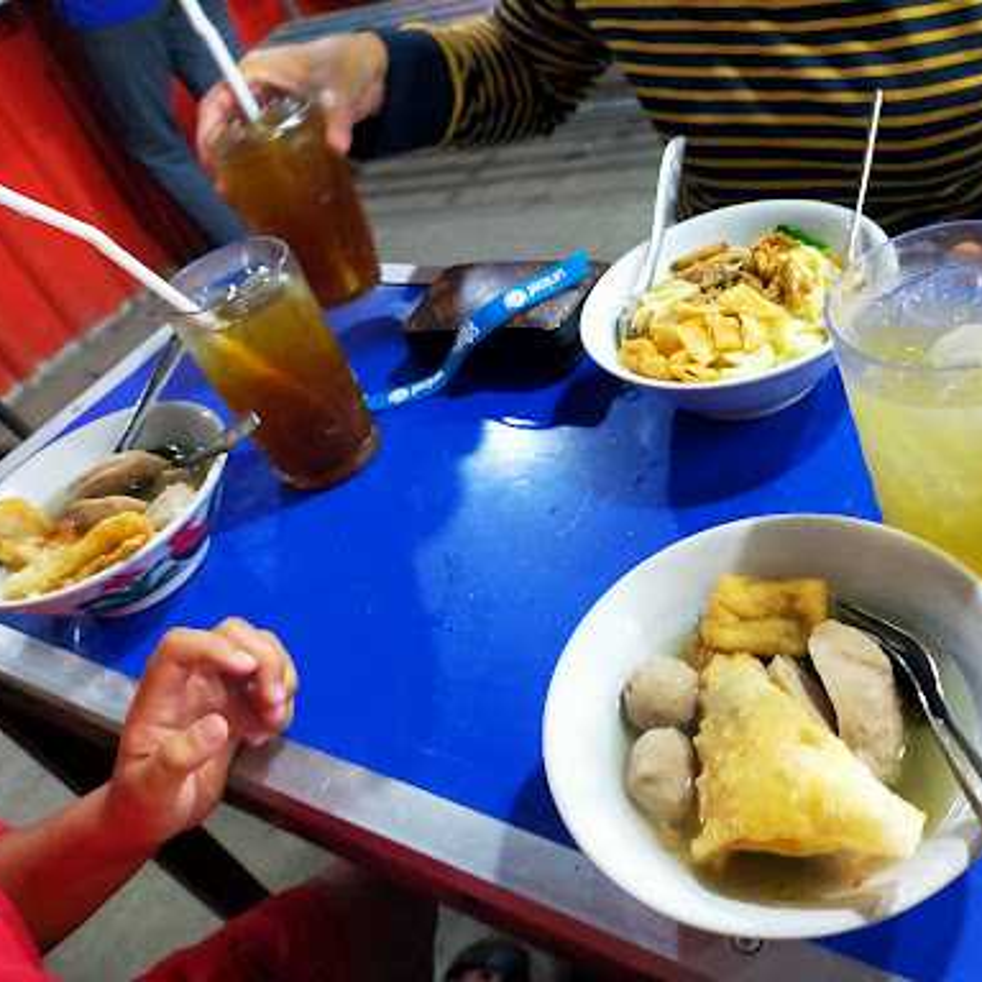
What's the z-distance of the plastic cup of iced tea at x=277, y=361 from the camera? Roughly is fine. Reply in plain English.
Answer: In camera coordinates, the plastic cup of iced tea at x=277, y=361 has a depth of 64 cm.
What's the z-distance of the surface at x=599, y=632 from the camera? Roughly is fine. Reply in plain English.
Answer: In camera coordinates, the surface at x=599, y=632 has a depth of 46 cm.
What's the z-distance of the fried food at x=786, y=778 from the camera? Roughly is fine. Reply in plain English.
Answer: In camera coordinates, the fried food at x=786, y=778 has a depth of 40 cm.
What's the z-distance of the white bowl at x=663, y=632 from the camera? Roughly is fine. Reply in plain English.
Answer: In camera coordinates, the white bowl at x=663, y=632 has a depth of 48 cm.
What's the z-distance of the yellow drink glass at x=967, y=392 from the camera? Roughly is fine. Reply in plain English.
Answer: In camera coordinates, the yellow drink glass at x=967, y=392 has a depth of 44 cm.
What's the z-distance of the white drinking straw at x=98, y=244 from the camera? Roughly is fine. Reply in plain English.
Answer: In camera coordinates, the white drinking straw at x=98, y=244 has a depth of 60 cm.
